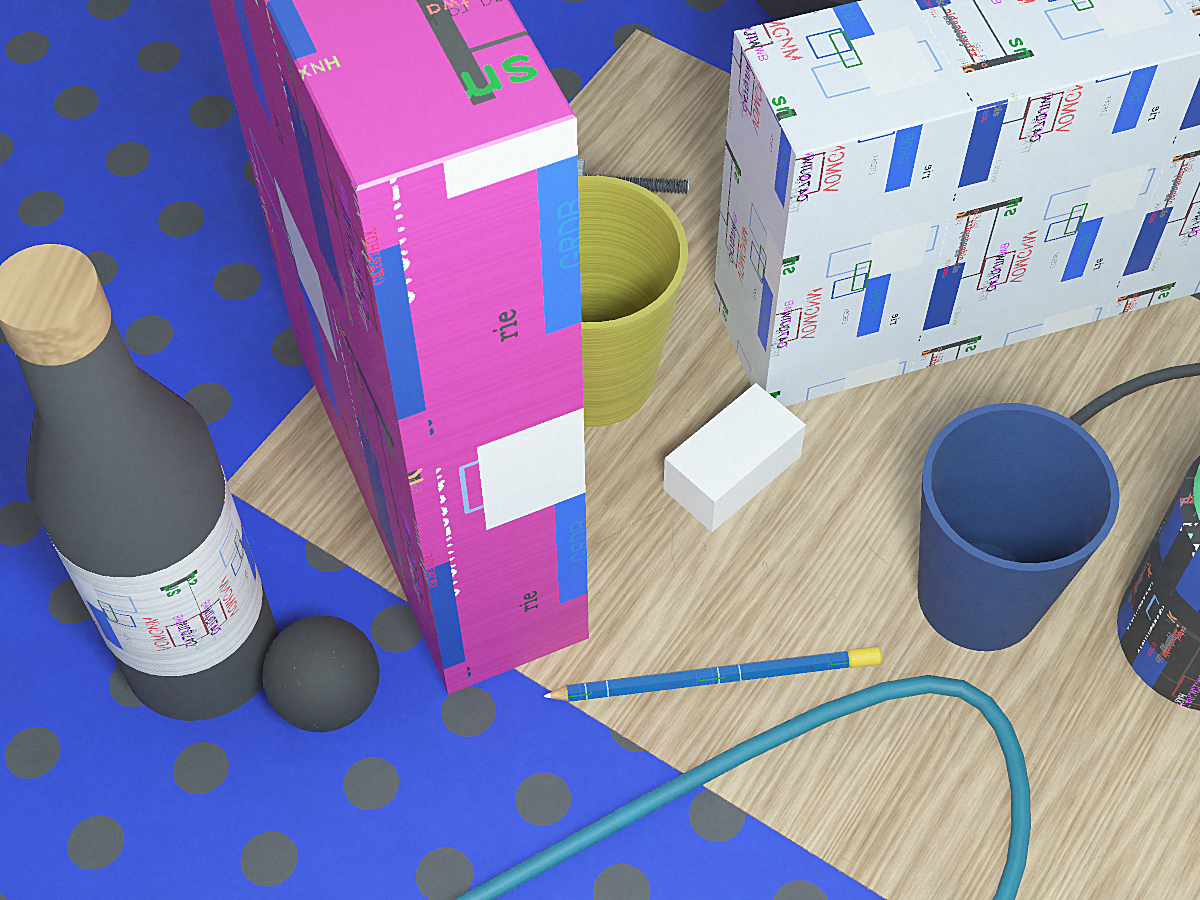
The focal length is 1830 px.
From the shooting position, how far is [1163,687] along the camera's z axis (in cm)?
68.0

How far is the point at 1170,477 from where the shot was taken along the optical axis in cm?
74.2

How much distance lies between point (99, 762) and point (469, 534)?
0.611 feet

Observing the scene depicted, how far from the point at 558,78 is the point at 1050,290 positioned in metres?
0.26

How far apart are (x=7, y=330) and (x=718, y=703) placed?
0.31m

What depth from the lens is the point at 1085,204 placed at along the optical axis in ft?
2.31

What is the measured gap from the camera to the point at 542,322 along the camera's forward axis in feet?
1.71

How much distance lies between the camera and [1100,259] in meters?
0.74

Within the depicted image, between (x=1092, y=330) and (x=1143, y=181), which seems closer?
(x=1143, y=181)

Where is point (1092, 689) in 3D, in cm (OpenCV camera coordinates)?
(18.6, 9.1, 69.3)

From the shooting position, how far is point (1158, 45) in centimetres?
64.8

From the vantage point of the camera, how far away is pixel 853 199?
654 millimetres

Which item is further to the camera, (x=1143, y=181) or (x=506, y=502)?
(x=1143, y=181)

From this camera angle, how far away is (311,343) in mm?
710

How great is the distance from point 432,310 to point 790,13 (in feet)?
1.40

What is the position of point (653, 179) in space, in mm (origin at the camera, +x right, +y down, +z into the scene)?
(24, -120, 810)

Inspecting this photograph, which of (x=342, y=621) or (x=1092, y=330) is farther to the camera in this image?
(x=1092, y=330)
